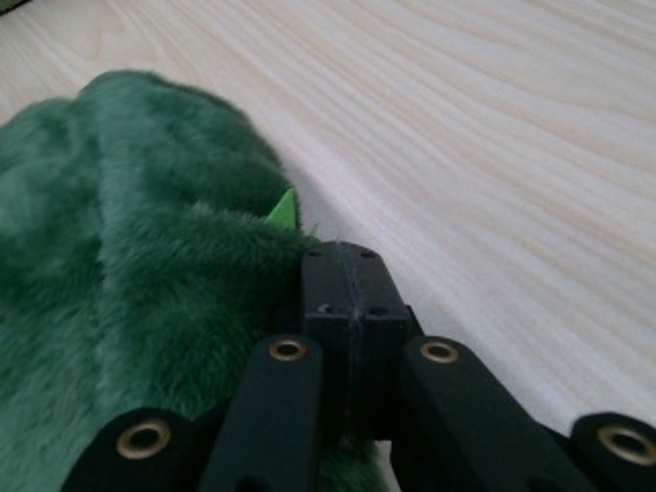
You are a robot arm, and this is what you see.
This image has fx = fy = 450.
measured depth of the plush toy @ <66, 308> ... 0.091 meters.
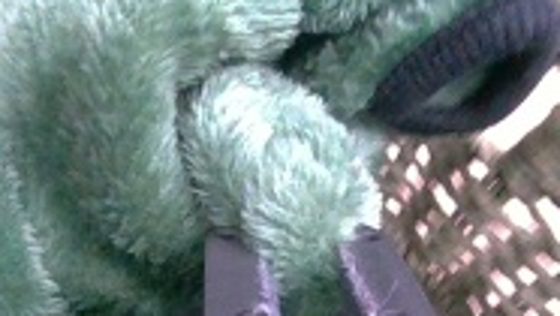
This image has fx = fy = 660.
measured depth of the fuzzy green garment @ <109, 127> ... 0.091 meters.
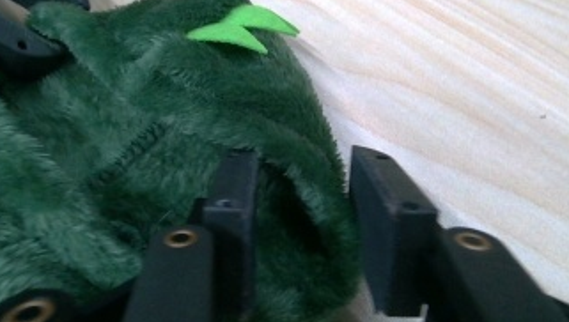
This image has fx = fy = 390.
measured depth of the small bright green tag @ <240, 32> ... 0.097 meters.
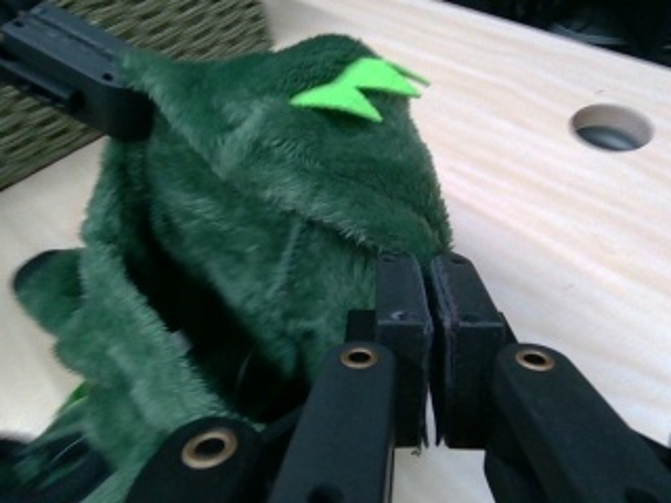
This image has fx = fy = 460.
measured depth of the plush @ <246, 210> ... 0.117 meters.
